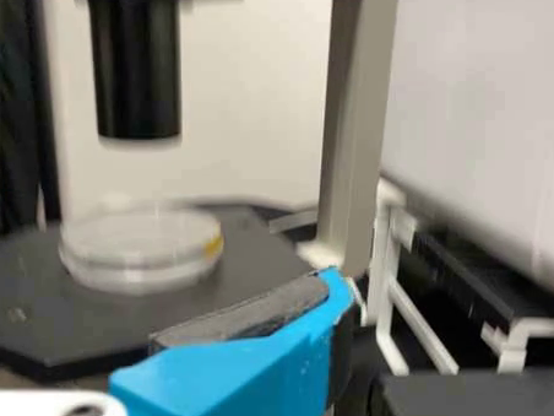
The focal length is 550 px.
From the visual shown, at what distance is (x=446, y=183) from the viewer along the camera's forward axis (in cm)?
44.6

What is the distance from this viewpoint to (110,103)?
10.93 inches

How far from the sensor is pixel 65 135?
1027 mm

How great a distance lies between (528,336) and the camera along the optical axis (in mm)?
343

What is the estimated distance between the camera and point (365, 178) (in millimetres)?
357

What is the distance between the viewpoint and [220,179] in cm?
106.4

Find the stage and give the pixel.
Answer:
(49, 319)

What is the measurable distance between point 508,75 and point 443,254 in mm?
151

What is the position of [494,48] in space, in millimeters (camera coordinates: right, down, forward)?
(147, -108, 379)

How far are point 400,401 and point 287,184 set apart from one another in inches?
33.13

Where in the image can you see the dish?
(142,254)

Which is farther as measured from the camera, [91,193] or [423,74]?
[91,193]

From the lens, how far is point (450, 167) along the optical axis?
439 mm

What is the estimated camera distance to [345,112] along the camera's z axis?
35.0cm

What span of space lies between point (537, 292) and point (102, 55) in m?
0.311

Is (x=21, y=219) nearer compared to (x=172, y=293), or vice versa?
(x=172, y=293)

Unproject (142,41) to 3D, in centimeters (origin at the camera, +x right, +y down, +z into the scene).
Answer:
(-6.5, -8.0, 26.7)

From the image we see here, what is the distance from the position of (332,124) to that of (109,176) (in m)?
0.766

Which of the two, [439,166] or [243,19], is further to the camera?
[243,19]
